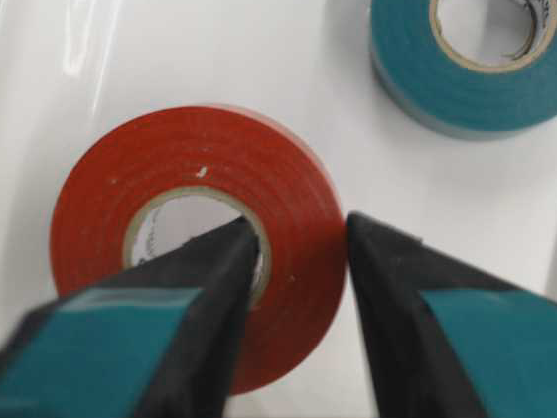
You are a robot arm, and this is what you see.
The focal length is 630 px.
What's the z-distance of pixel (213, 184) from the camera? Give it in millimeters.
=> Approximately 142 millimeters.
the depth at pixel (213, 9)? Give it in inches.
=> It's roughly 8.3 inches from the lens.
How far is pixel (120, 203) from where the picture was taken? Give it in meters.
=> The camera is 0.143 meters from pixel (120, 203).
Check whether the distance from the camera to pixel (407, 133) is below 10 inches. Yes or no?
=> Yes.
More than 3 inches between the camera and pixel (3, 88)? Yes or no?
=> Yes.
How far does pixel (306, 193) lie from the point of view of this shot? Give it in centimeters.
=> Approximately 14.2 centimeters.
